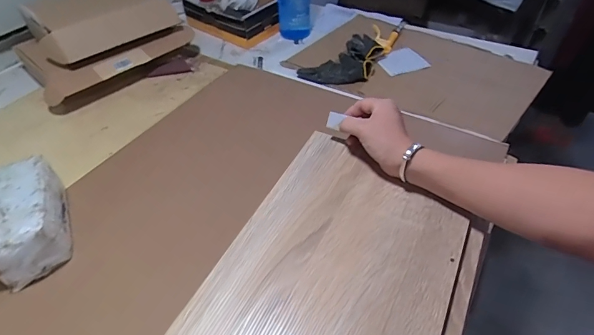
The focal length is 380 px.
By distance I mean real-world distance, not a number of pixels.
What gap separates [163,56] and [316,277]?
953 millimetres

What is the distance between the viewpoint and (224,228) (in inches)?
28.17

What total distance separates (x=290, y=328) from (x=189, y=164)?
16.34 inches

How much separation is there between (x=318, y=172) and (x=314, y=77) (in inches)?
24.58

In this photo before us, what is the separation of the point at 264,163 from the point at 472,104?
2.533ft

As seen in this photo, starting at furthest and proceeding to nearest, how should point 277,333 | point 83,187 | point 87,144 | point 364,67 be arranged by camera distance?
point 364,67, point 87,144, point 83,187, point 277,333

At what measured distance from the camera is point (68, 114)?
98.4 cm

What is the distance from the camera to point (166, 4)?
1176 mm

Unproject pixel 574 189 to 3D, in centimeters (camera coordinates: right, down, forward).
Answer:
(26.1, 2.1, 35.9)

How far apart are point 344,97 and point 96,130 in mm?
664

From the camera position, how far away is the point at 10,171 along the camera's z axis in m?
0.684

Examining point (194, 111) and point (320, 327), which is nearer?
point (320, 327)

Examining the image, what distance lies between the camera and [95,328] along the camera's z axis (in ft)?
2.164

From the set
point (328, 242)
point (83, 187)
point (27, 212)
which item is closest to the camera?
point (328, 242)

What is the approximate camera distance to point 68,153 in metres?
0.999

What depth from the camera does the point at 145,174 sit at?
0.702 metres

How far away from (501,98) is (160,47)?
3.324 ft

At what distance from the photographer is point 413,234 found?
1.445 ft

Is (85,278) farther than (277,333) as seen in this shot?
Yes

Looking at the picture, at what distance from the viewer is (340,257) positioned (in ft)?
1.383

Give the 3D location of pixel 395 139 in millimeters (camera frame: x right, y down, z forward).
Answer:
(123, -34, 472)

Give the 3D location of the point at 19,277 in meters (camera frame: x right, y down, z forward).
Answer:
(-0.451, 0.179, 0.614)

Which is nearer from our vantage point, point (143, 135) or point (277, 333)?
point (277, 333)
